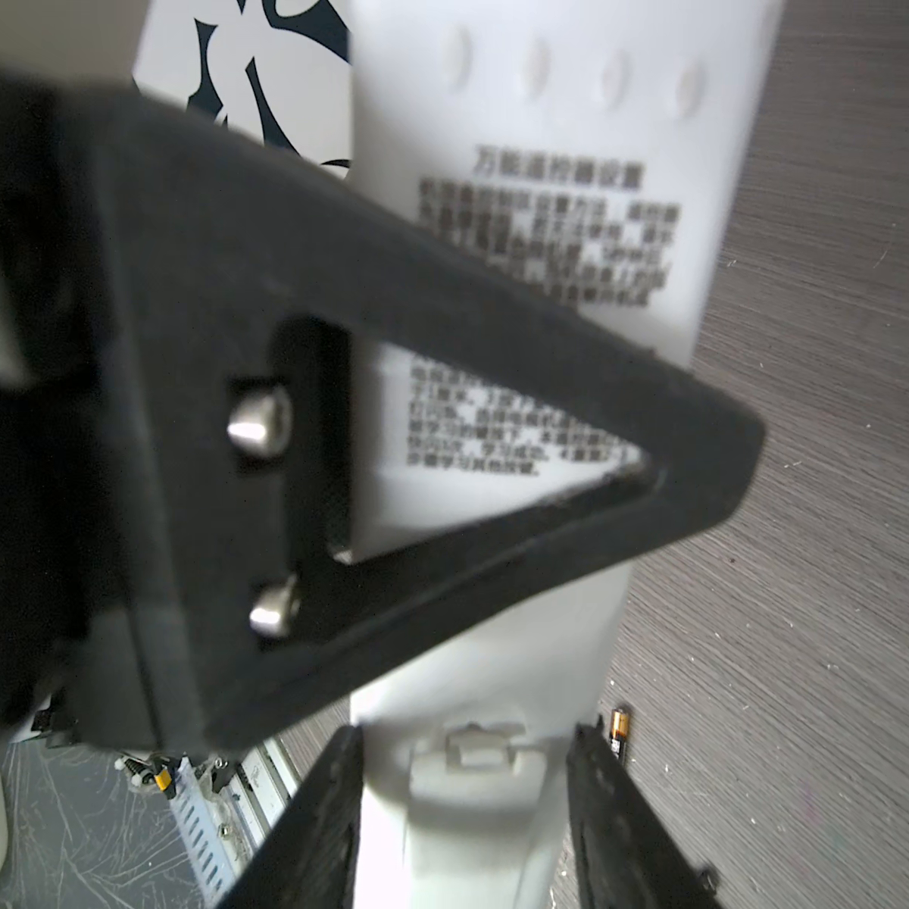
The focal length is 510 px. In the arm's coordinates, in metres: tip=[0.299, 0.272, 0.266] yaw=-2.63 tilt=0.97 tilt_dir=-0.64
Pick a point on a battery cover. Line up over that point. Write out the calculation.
Battery cover: pixel (481, 744)
Where the gripper would land: (465, 750)
Error right in the picture ~ 0.008 m
Error up in the picture ~ 0.002 m
Picture right, in the arm's axes = (cos(yaw), sin(yaw)) = (cos(-2.63), sin(-2.63)) = (-0.872, -0.490)
Picture up, in the arm's axes = (-sin(yaw), cos(yaw)) = (0.490, -0.872)
Move = error right * picture right + error up * picture up = 0.008 * (-0.872, -0.490) + 0.002 * (0.490, -0.872) = (-0.006, -0.006) m
Goal = tip + move = (0.299, 0.272) + (-0.006, -0.006) = (0.293, 0.266) m
Distance to move = sqrt((-0.006)**2 + (-0.006)**2) = 0.008 m
Lined up before the move (within 0.02 m)? 0.008 < 0.02, so yes
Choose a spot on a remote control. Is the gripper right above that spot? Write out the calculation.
Remote control: pixel (560, 198)
Where the gripper would land: (465, 750)
Error right in the picture ~ 0.041 m
Error up in the picture ~ 0.059 m
Picture right, in the arm's axes = (cos(yaw), sin(yaw)) = (cos(-2.63), sin(-2.63)) = (-0.872, -0.490)
Picture up, in the arm's axes = (-sin(yaw), cos(yaw)) = (0.490, -0.872)
Move = error right * picture right + error up * picture up = 0.041 * (-0.872, -0.490) + 0.059 * (0.490, -0.872) = (-0.007, -0.072) m
Goal = tip + move = (0.299, 0.272) + (-0.007, -0.072) = (0.292, 0.200) m
Distance to move = sqrt((-0.007)**2 + (-0.072)**2) = 0.072 m
Lined up (within 0.02 m)? 0.072 >= 0.02, so no
